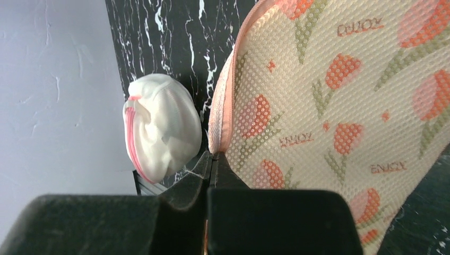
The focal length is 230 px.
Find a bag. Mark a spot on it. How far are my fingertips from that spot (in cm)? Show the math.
Where the fingertips would meet: at (213, 157), depth ≈ 14.9 cm
Bag: at (161, 119), depth ≈ 32.7 cm
Ahead = object depth − fingertip depth = 32.7 − 14.9 = 17.8 cm
Right of the fingertips ≈ -8.3 cm
Down from the fingertips ≈ -3.2 cm
Distance = √(ahead² + right² + down²) = √(17.8² + (-8.3)² + (-3.2)²) = 19.9 cm
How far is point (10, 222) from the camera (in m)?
0.520
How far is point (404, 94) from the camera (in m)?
0.159
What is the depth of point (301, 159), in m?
0.172
